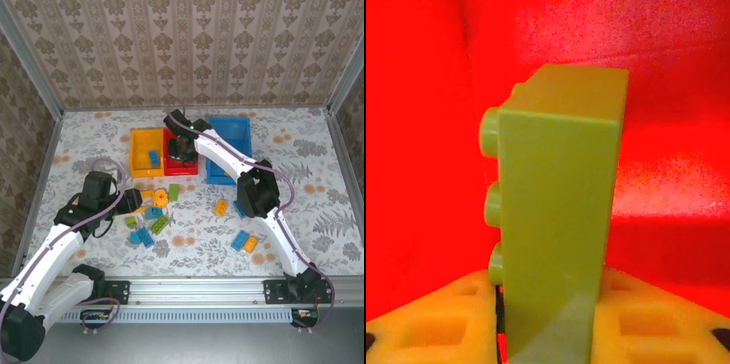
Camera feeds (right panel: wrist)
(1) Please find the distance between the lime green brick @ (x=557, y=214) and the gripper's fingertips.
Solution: 3.5 centimeters
